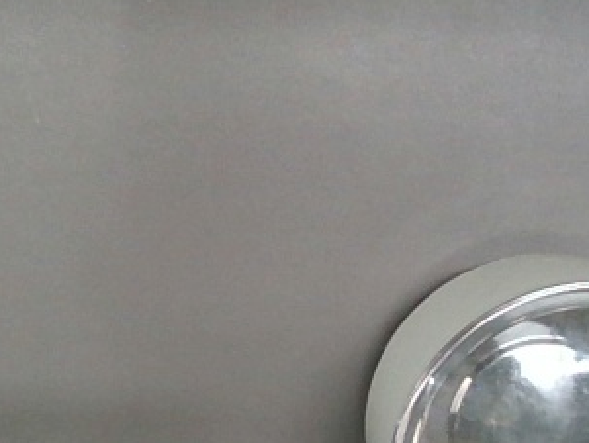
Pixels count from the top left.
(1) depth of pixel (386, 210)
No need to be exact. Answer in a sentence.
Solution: The camera depth at pixel (386, 210) is 570 mm.
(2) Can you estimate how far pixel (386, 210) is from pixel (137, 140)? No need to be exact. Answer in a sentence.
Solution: Between pixel (137, 140) and pixel (386, 210), the distance is 191 mm.
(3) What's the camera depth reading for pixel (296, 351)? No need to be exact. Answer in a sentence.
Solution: From where the picture was taken, pixel (296, 351) is about 575 mm away.
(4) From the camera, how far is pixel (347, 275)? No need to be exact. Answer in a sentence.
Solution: The distance from the camera to pixel (347, 275) is 572 mm.
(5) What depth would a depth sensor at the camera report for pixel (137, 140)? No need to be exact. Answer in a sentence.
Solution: The z-distance from the camera to pixel (137, 140) is 563 mm.
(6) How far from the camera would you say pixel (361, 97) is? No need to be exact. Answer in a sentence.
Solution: Pixel (361, 97) is at a depth of 564 mm.
